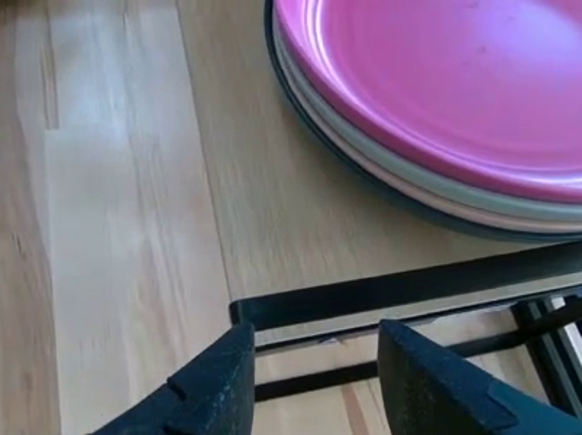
(1) Looking at the gripper, is the magenta plate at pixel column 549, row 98 off to its left or its right?
Solution: Right, I think.
(2) To get the magenta plate straight ahead of the gripper, up or down in its camera view?
Solution: That's a move up.
(3) would 4 centimetres of forward travel leave the gripper short of the magenta plate
Answer yes or no.
Solution: Yes.
